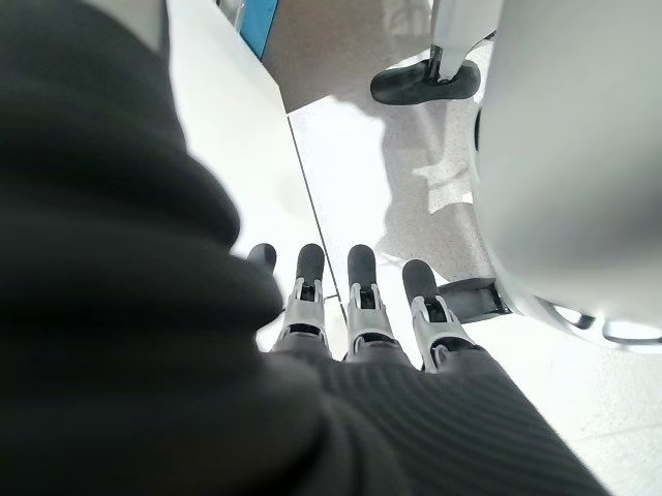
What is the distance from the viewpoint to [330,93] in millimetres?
559

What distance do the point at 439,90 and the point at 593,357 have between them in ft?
1.458

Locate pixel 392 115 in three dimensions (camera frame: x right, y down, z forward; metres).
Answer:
(0.151, -0.238, 0.524)

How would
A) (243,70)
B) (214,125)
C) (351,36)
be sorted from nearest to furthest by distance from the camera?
(214,125) < (243,70) < (351,36)

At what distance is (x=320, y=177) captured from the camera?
0.537 meters

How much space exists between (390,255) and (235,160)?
0.969 ft

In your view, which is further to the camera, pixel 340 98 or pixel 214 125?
pixel 340 98

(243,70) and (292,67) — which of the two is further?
(292,67)

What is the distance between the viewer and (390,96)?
0.514m

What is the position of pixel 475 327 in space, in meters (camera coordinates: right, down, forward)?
(0.252, 0.110, 0.453)

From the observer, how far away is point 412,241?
48.6 cm

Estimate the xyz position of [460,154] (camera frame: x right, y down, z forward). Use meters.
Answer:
(0.249, -0.158, 0.488)

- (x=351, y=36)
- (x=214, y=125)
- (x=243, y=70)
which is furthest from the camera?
(x=351, y=36)

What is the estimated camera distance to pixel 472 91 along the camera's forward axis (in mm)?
486

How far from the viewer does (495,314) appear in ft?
1.402

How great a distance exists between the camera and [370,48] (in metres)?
0.553

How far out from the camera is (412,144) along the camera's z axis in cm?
50.9

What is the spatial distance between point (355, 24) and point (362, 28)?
0.018 metres

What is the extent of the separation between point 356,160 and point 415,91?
0.466ft

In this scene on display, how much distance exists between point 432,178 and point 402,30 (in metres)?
0.284

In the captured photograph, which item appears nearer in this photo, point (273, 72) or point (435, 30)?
point (435, 30)

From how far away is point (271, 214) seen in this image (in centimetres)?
34.2

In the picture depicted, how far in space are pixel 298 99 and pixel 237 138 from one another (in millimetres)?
305
